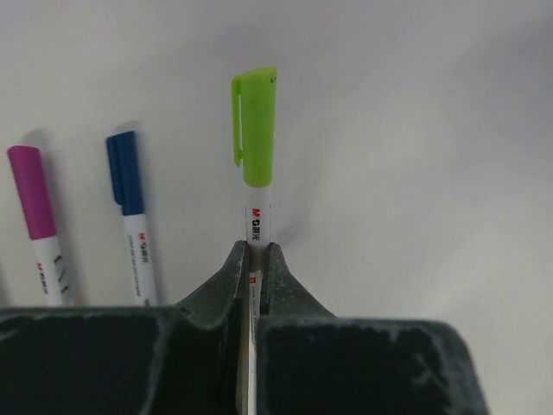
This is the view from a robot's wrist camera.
Hey, the place where the blue cap at (122, 144) is: how would the purple cap at (23, 157) have to move to get there, in the camera's left/right, up/down and forward/back? -> Right by 1.5 in, up by 0.3 in and forward by 0.5 in
The green cap at (254, 86) won't move. To reach it, does the purple cap at (23, 157) go up or down in the image? -> Up
Imagine someone sliding the blue cap at (122, 144) over to the green cap at (254, 86). Right or left, in the image? -> Right
Hey, can you tell me if the blue cap at (122, 144) is narrower than 0.92 in? -> Yep
To reach the green cap at (254, 86), which is stationary, would the blue cap at (122, 144) move closer to the camera or farther from the camera? -> Closer
